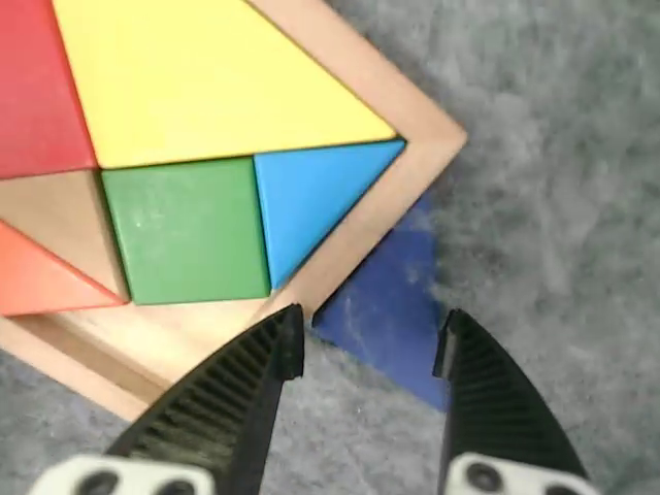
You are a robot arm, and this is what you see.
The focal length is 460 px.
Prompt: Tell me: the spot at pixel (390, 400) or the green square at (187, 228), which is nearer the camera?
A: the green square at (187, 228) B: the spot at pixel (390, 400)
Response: A

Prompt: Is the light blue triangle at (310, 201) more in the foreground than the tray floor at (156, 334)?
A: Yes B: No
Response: A

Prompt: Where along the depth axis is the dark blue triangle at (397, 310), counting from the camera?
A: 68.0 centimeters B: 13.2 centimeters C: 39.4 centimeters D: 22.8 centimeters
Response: B

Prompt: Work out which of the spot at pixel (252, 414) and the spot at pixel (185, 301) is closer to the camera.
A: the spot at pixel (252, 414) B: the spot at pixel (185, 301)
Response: A

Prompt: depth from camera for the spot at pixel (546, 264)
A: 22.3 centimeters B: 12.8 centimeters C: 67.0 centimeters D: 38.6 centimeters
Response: B

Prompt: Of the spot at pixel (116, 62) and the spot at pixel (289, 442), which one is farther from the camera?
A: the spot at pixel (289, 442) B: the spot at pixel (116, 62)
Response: A

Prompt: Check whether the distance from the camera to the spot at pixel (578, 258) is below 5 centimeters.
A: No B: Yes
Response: A

